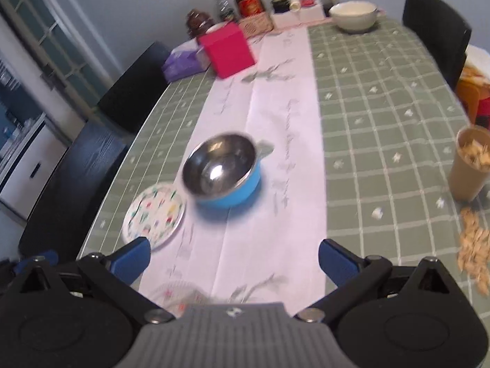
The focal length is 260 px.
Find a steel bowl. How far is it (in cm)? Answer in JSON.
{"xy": [221, 173], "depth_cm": 42.8}
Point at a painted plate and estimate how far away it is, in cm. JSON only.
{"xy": [155, 214], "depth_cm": 47.9}
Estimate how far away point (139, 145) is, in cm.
67.3
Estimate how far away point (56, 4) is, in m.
0.858
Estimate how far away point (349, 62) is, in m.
0.545
